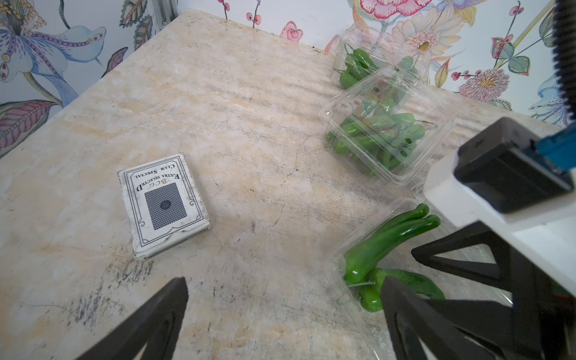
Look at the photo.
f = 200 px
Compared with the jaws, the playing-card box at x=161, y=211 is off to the left.
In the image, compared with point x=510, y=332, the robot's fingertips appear higher.
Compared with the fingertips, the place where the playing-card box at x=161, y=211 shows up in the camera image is higher.
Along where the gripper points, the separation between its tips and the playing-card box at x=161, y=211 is 0.095 m.
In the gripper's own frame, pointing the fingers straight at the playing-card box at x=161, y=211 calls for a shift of 0.117 m left and 0.028 m down.
